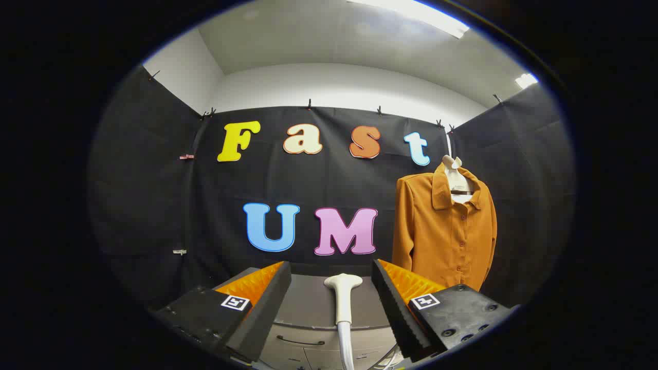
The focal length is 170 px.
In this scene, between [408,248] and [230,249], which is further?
[230,249]

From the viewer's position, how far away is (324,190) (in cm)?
102.2

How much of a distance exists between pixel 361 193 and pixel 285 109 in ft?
2.900

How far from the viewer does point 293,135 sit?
1044 mm

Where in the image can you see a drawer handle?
(299, 340)

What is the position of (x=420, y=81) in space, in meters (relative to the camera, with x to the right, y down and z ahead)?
(1.030, -1.485, 1.346)

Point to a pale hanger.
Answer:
[455, 172]

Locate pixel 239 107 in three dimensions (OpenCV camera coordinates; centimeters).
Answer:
(-77.7, -81.2, 107.8)

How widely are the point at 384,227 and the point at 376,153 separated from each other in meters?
0.572

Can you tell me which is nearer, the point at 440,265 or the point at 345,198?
the point at 440,265

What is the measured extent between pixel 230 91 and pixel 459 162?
72.92 inches

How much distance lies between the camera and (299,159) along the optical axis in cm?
102.9

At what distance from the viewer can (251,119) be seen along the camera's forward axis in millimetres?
1027

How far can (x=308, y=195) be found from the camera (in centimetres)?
100.6

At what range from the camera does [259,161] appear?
39.08 inches

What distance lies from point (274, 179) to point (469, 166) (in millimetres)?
1490

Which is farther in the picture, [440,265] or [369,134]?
[369,134]

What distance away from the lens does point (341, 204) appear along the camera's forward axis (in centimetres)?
102.1

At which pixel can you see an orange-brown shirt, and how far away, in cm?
(444, 231), 43.0 cm

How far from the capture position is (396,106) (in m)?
1.231
